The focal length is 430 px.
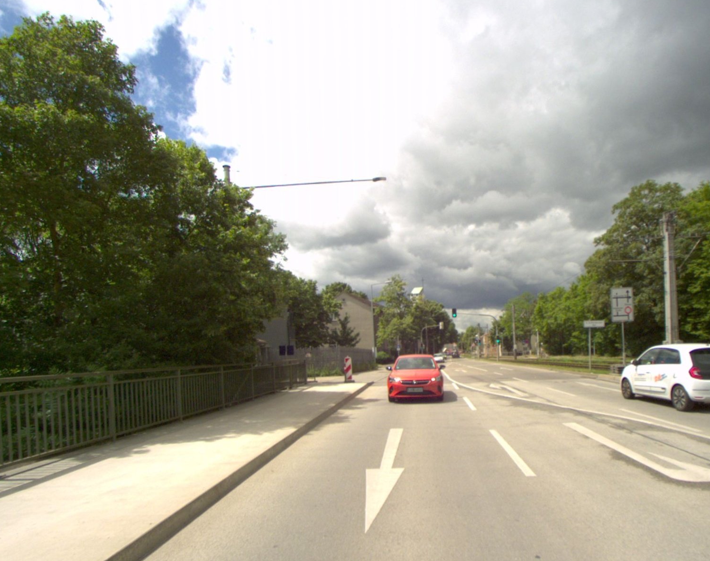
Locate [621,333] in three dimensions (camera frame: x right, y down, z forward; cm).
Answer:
(3043, 580, 4517)

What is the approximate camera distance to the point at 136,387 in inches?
326

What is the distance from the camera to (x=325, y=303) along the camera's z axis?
6322cm

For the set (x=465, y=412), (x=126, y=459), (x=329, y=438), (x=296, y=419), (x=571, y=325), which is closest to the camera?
(x=126, y=459)

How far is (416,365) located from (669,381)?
7.72 m

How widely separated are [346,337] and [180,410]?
5234 centimetres

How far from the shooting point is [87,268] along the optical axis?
9882 millimetres

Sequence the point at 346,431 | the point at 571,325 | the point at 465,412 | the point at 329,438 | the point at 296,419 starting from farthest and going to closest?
the point at 571,325 > the point at 465,412 > the point at 296,419 > the point at 346,431 > the point at 329,438

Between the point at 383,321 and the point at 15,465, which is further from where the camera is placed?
the point at 383,321

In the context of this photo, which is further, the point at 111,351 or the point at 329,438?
the point at 111,351

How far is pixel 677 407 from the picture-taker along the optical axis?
28.0 feet

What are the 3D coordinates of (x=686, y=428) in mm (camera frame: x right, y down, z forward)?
(6514, 2822, 7304)

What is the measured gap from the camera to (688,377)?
27.0 feet

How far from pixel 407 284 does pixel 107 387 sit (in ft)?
206

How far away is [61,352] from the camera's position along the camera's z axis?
8.86 m

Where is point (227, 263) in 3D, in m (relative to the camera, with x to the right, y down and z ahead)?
(-3.43, -0.39, 12.94)

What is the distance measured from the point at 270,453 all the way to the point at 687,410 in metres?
8.80

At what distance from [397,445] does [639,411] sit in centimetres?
668

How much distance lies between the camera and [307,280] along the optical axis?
60022 millimetres

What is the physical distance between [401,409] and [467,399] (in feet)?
9.47

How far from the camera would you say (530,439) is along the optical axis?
7209 mm

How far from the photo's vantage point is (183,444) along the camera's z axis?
25.6 ft

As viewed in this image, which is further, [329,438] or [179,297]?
[179,297]
